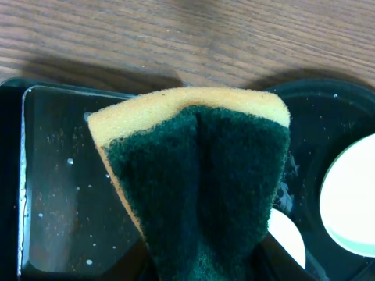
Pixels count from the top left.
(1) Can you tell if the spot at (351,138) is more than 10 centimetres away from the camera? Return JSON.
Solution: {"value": true}
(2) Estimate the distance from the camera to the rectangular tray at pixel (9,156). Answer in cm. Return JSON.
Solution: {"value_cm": 29.1}
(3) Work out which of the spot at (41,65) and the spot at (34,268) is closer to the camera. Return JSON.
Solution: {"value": "spot at (41,65)"}
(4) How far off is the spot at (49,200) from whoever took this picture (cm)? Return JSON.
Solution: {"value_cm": 32.0}
